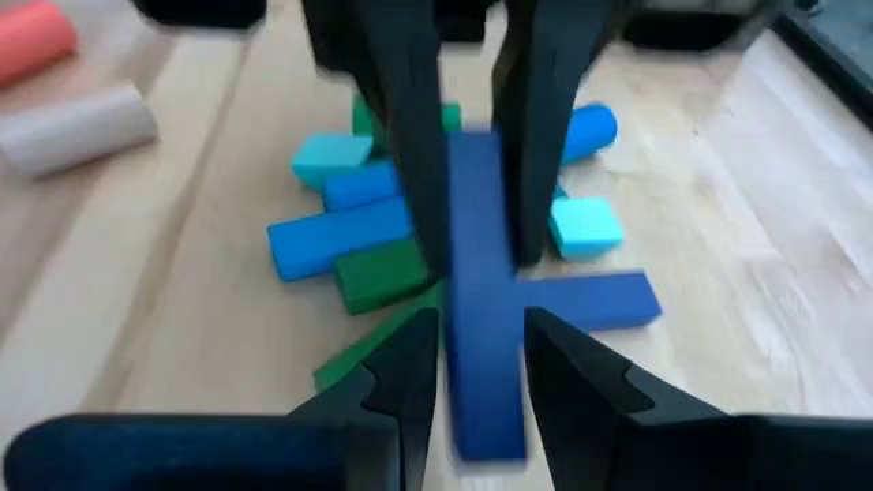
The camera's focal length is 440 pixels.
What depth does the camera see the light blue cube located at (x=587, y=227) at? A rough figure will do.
9 in.
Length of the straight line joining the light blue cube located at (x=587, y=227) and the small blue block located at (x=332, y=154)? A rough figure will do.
5 in.
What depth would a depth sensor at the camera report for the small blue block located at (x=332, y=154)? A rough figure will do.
9 in.
